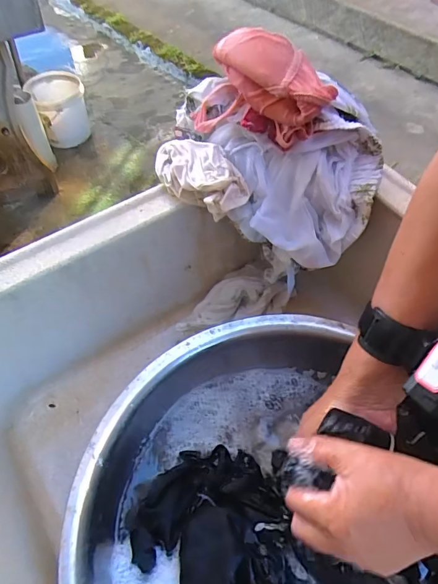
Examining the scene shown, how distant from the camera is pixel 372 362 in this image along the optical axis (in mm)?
351

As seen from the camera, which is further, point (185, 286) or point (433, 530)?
point (185, 286)

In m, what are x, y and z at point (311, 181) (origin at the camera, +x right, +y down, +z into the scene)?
(0.098, -0.117, 0.449)

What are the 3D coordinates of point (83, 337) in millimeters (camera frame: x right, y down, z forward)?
(-168, 56, 525)

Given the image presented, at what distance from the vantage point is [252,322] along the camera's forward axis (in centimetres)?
49.3

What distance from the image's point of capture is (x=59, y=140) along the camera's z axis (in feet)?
5.48

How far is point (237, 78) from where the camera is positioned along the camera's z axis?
0.41 m

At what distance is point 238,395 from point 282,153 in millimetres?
283

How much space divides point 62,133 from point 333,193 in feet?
4.97

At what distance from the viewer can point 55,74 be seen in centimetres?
166.7

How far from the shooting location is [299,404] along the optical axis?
0.52 metres

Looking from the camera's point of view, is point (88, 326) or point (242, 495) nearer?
point (242, 495)

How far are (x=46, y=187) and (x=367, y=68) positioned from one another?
1796 mm

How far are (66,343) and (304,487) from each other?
1.082 ft

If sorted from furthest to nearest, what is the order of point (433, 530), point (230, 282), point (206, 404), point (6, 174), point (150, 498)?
point (6, 174)
point (230, 282)
point (206, 404)
point (150, 498)
point (433, 530)

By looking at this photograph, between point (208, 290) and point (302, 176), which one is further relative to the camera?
point (208, 290)

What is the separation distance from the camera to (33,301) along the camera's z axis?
0.44m

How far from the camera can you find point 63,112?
1.61m

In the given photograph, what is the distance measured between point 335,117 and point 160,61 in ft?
7.12

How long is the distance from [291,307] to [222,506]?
0.939 ft

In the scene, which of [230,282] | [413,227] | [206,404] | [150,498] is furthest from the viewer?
[230,282]

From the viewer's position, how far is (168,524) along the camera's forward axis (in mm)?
418

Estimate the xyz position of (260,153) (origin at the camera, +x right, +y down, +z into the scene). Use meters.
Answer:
(0.042, -0.141, 0.430)
